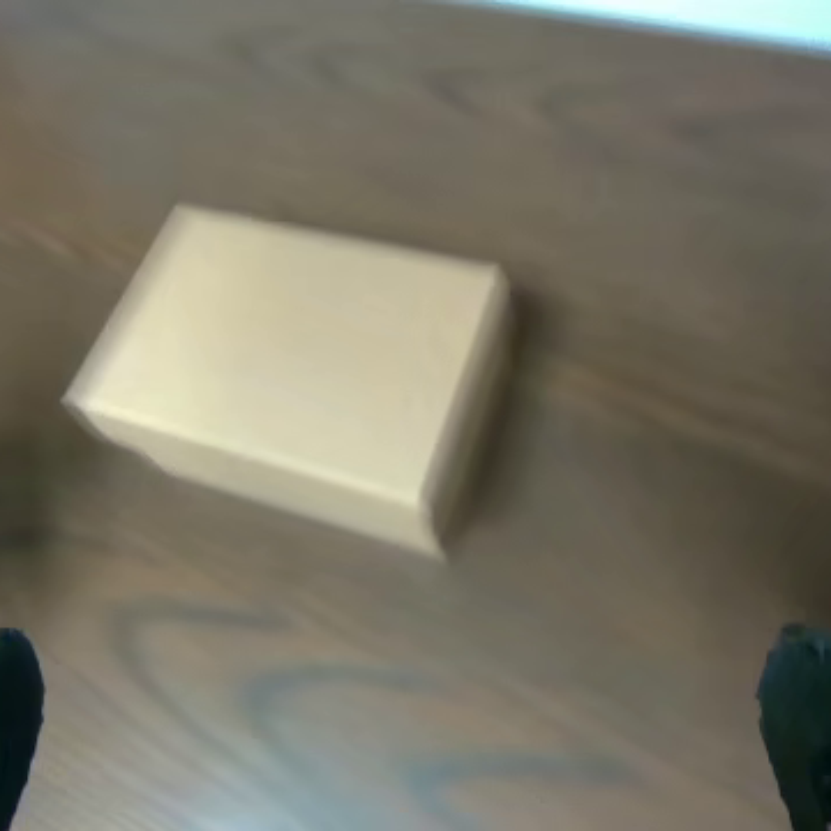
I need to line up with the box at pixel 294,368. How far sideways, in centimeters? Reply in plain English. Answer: In the left-right direction, the box at pixel 294,368 is displaced from the claw by 5.2 cm to the left.
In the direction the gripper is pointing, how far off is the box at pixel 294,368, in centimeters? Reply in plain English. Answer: Along the tool axis, the box at pixel 294,368 sits beyond the tool tip by 28.4 cm.
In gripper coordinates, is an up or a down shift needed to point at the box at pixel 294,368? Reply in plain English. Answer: To aim directly at the box at pixel 294,368, the end effector must shift, in its own frame, down.
